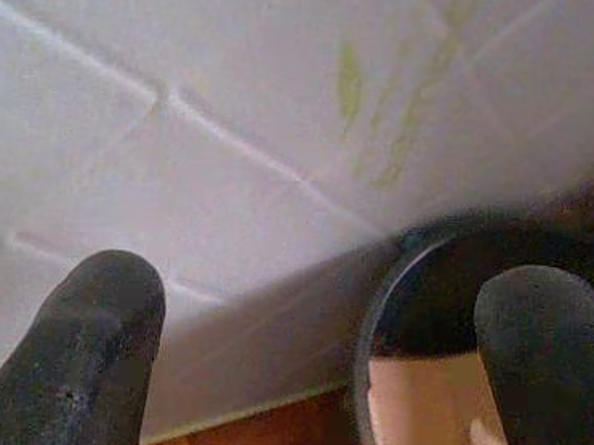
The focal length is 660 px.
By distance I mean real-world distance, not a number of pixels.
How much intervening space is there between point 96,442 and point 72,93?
0.190m

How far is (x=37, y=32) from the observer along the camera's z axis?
0.207 meters

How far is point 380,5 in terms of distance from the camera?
0.258 metres

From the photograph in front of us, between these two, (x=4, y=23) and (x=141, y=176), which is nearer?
(x=4, y=23)

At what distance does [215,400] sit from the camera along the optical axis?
56.5cm

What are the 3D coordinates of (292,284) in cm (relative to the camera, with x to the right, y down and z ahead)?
(-0.5, 4.2, 42.8)

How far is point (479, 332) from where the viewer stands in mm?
105

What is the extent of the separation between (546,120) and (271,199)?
17.1 centimetres

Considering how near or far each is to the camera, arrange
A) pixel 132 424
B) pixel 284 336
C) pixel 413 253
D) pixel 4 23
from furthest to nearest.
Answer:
pixel 284 336, pixel 413 253, pixel 4 23, pixel 132 424

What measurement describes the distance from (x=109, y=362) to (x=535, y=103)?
1.112ft

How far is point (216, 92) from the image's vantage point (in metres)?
0.261

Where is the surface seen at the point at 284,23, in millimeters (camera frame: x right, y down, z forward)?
(-5, -74, 245)

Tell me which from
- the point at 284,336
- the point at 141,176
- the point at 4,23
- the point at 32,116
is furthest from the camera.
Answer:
the point at 284,336

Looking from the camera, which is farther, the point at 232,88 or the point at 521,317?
the point at 232,88

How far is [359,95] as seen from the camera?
0.984ft

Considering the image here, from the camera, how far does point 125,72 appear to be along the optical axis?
0.769 feet

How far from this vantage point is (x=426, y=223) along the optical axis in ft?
1.404

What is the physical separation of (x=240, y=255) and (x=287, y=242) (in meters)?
0.029

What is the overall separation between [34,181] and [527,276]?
0.218 m

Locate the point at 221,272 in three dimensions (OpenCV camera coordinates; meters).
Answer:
(-0.046, 0.031, 0.385)

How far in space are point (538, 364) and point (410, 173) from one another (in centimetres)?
29.8

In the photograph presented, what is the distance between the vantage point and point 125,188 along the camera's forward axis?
286mm

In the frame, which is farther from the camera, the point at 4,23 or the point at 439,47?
the point at 439,47
